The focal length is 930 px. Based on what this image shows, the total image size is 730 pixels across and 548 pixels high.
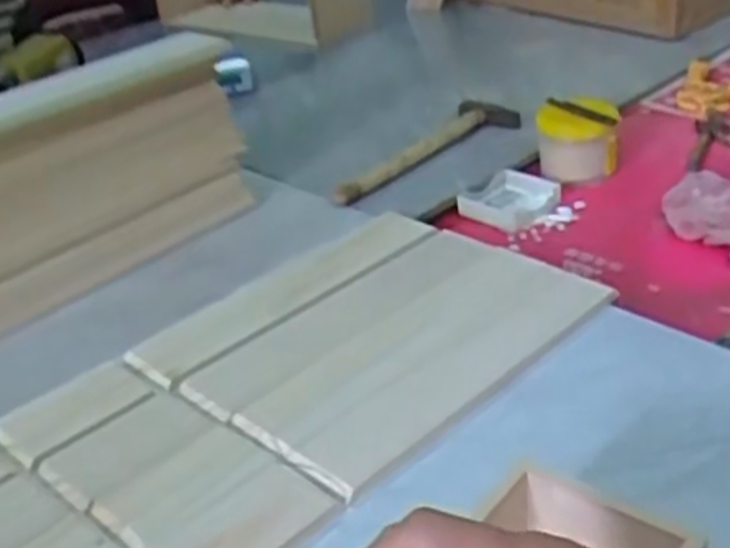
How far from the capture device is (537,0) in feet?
4.566

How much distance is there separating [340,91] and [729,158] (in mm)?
496

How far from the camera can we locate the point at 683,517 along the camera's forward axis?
490mm

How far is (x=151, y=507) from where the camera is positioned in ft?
1.794

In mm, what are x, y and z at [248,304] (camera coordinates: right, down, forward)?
(-90, 24, 734)

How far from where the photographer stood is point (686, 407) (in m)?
0.570

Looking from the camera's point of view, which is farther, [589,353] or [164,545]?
[589,353]

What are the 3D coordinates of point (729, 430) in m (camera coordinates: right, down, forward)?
(0.222, 0.096, 0.547)

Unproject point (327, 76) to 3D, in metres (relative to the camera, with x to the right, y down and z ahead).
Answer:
(-0.048, -0.254, 1.205)

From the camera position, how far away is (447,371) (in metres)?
0.634

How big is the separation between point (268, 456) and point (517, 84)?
796 millimetres

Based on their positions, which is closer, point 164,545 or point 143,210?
point 164,545

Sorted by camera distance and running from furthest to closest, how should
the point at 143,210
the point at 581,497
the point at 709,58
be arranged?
the point at 709,58, the point at 143,210, the point at 581,497

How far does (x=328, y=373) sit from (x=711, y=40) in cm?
86.3

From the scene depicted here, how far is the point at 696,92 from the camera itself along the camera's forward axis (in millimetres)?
1052

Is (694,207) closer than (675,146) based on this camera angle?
Yes

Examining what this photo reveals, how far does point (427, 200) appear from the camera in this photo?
34.00 inches

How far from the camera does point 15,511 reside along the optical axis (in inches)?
22.29

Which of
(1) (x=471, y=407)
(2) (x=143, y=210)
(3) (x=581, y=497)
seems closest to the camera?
(3) (x=581, y=497)

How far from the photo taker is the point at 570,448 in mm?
557

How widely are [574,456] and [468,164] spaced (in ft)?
1.417

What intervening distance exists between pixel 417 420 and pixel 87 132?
0.391 m

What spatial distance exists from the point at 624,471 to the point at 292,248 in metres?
0.387
